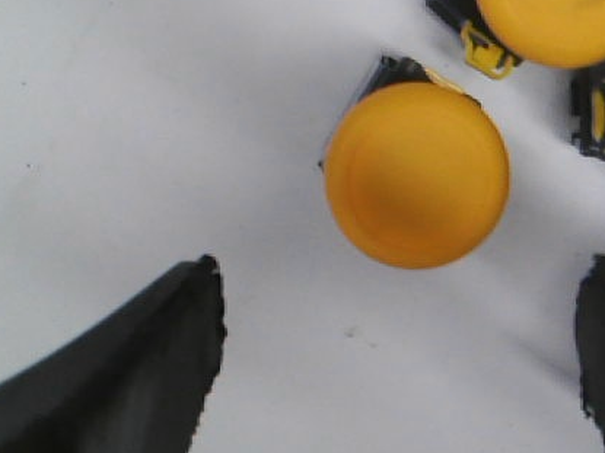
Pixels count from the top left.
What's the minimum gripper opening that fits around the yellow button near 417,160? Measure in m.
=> 0.037 meters
